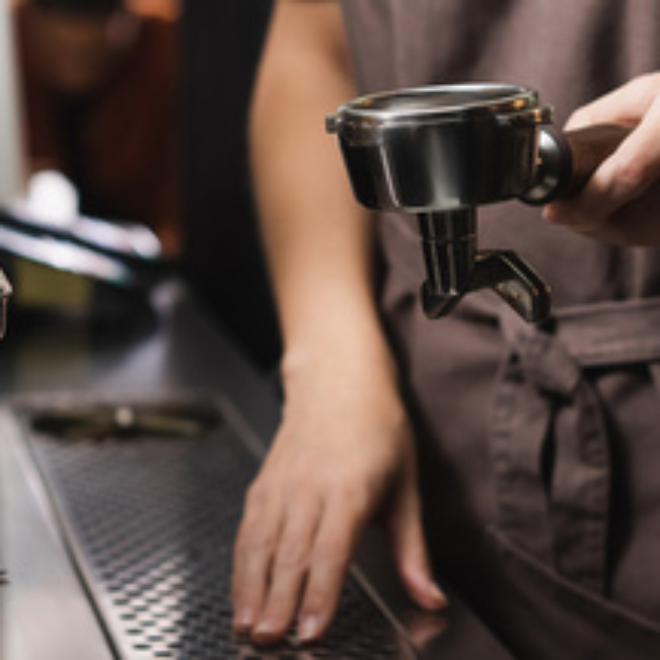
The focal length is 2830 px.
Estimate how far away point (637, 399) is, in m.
1.219
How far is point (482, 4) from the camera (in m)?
1.196
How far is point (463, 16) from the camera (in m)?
1.196
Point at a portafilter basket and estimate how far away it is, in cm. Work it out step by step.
Pixel: (463, 177)
Edges: (339, 107), (548, 287)
Size in the image = √((548 − 339)² + (287 − 107)²) = 276 px
Physical size ≈ 9.0 cm
Depth = focal length × physical size / size in the image = 2830 × 9.0 / 276 = 92.3 cm
